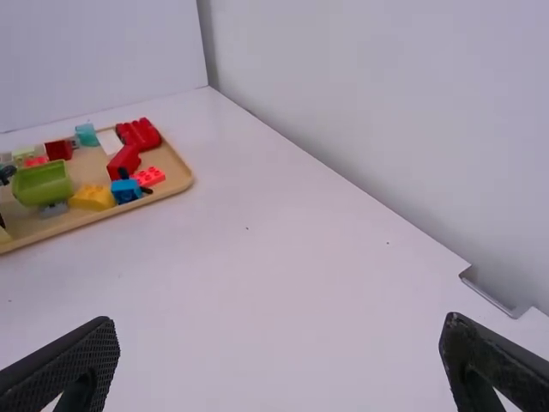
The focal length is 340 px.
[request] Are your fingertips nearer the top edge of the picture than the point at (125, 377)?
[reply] yes
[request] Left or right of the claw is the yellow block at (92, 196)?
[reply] left
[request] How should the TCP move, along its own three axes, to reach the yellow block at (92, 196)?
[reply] left: 25.0 cm, down: 10.9 cm, forward: 34.3 cm
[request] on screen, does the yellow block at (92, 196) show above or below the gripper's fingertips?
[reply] above
